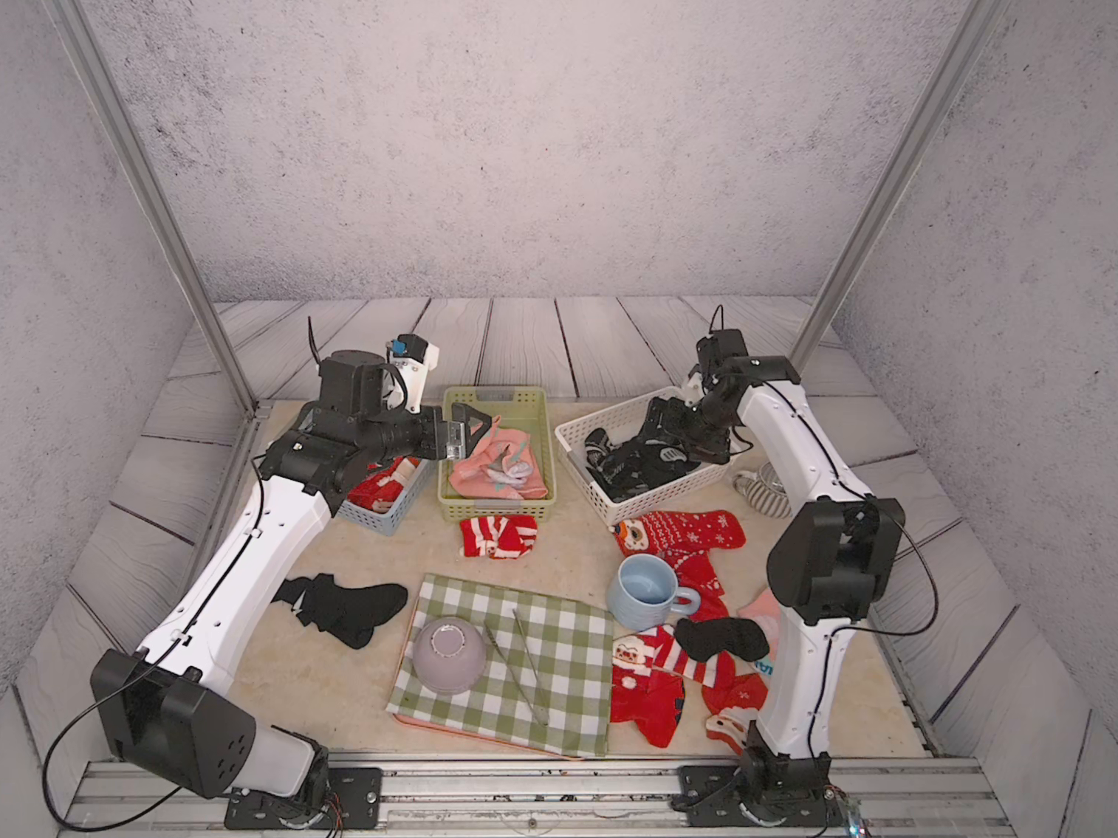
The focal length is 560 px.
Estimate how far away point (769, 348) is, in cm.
117.4
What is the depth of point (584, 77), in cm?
80.3
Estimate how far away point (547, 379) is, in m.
1.234
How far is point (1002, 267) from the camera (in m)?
0.726
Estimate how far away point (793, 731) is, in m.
0.625
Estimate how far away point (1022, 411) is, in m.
0.702
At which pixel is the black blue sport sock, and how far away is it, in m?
(605, 461), 1.061 m
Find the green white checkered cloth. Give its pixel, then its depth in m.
(546, 678), 0.851 m
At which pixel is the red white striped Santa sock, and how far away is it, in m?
(702, 639), 0.876 m
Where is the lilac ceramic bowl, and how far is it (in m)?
(450, 652), 0.810 m
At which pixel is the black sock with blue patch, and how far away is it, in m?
(350, 616), 0.923 m
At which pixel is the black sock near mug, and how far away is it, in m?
(746, 638), 0.858 m
